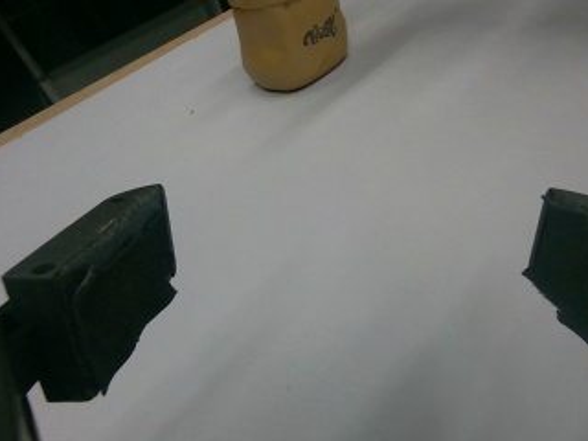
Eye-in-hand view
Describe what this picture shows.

A tan, rounded object with dark lettering stands near the far edge of a white surface, with two dark, worn gripper fingers in the foreground.

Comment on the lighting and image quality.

Dim, soft lighting; slightly grainy and soft.

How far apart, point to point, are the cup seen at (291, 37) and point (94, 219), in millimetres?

226

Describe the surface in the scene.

It is a smooth white tabletop with a light brown edge.

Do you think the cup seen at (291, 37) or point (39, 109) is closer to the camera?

cup seen at (291, 37)

